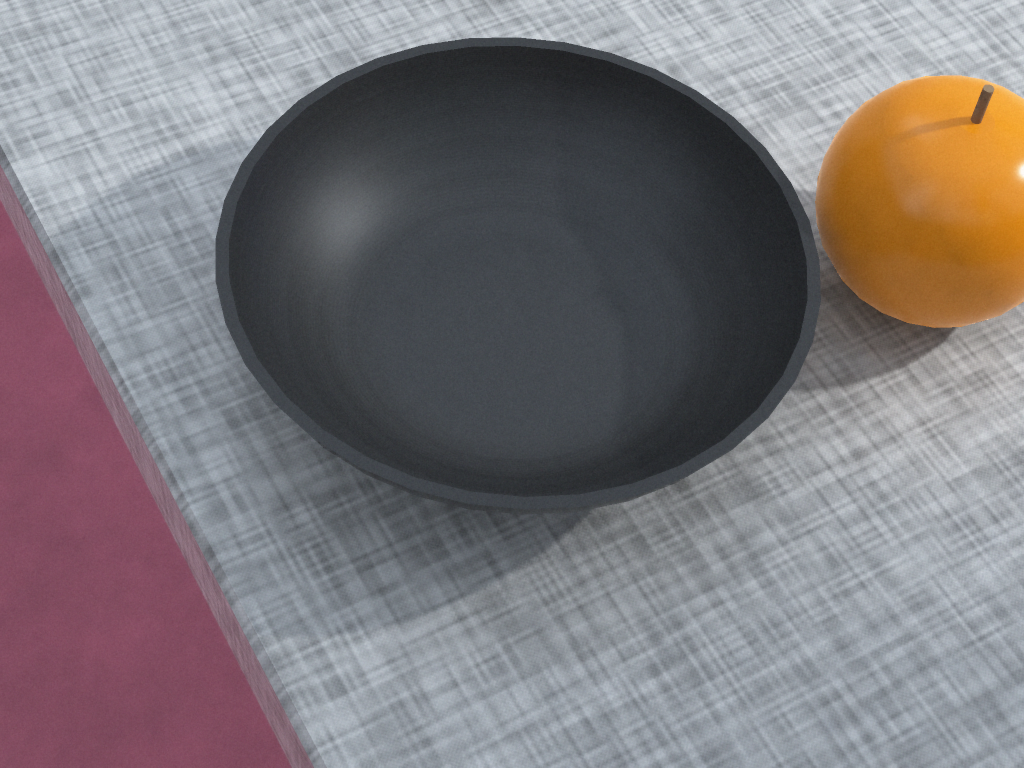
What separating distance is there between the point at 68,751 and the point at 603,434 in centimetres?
78.7

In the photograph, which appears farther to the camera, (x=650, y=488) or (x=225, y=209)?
(x=225, y=209)

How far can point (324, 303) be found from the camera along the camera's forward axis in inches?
16.69

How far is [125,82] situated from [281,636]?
0.169m

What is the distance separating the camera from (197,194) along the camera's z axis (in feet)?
1.482

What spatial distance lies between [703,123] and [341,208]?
0.296 feet

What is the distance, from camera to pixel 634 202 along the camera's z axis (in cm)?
44.6

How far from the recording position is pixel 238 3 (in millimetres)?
493

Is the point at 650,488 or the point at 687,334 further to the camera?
the point at 687,334

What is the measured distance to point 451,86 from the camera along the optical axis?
17.51 inches

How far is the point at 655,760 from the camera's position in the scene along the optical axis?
371mm

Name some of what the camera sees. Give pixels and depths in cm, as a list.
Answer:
- bowl (517,274): 43.9 cm

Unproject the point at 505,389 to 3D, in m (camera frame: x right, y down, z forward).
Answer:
(-0.002, 0.001, 0.418)

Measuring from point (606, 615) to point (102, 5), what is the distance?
0.738 feet

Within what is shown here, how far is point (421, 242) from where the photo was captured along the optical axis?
44.2 centimetres

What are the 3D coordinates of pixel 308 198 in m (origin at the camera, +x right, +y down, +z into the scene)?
(-0.049, -0.044, 0.429)

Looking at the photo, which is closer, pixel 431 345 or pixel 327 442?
pixel 327 442

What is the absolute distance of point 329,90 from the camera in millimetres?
429
